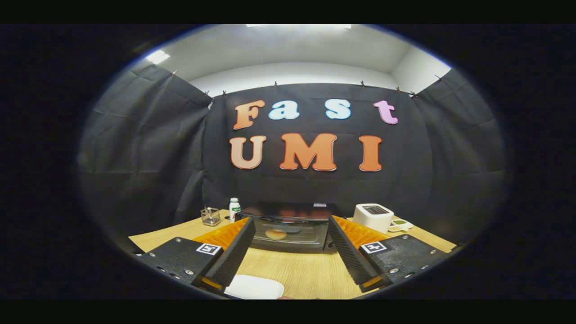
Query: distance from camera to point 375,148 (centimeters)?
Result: 75.7 centimeters.
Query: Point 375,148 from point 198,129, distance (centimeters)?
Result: 128.1 centimeters.
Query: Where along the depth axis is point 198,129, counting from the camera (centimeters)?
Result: 94.5 centimeters.
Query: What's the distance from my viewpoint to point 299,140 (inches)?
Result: 33.3 inches.
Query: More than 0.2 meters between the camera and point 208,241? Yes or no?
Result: No.
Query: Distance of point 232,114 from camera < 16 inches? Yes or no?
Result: No.
